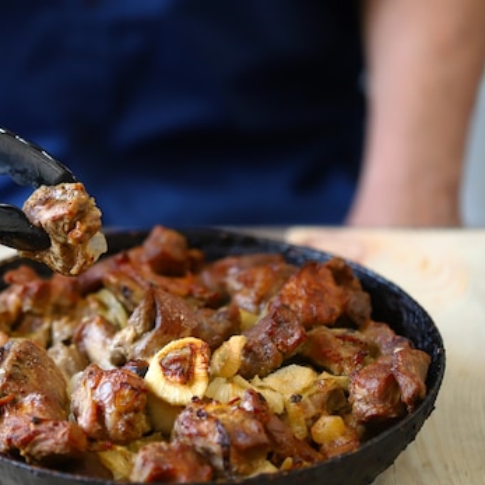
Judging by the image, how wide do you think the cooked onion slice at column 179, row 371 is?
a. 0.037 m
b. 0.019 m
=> a
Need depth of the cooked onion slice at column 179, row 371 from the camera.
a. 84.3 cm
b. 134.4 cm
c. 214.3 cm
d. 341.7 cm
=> a
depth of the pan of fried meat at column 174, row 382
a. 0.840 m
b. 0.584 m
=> a
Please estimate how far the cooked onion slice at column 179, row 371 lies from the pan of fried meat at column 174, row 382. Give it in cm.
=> 0.7 cm
